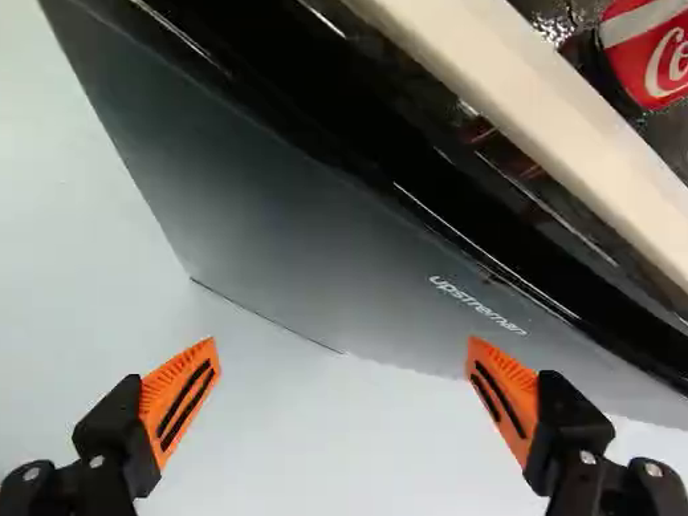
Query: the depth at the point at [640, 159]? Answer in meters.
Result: 0.150 meters
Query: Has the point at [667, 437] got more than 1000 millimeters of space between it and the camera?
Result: yes
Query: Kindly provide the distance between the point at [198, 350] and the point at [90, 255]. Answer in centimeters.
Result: 78.0 centimeters
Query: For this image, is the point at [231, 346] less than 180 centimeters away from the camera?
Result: yes
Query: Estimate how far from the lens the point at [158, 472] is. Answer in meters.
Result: 0.118 meters
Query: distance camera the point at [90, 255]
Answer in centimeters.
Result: 73.6 centimeters
